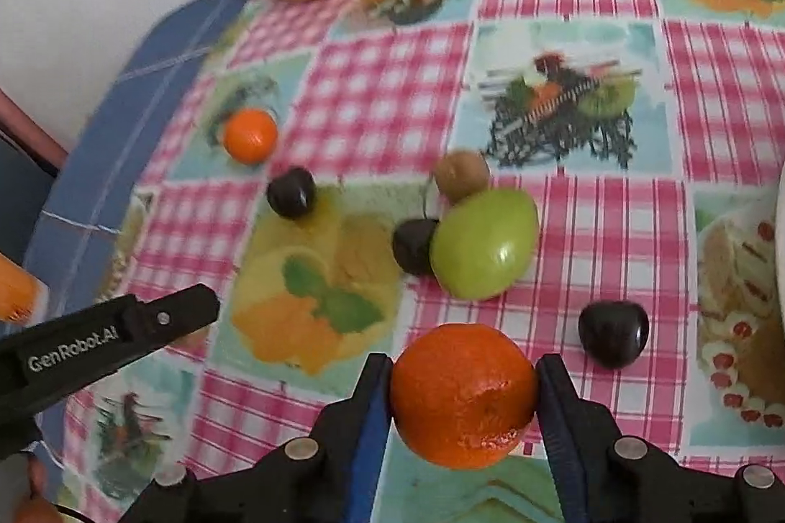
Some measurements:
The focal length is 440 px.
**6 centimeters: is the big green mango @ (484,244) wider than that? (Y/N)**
N

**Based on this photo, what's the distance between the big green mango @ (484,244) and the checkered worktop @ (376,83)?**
My estimate is 16.7 centimeters.

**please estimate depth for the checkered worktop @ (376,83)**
It's roughly 27.9 centimeters from the lens.

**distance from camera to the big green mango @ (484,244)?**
Depth: 17.4 centimeters.

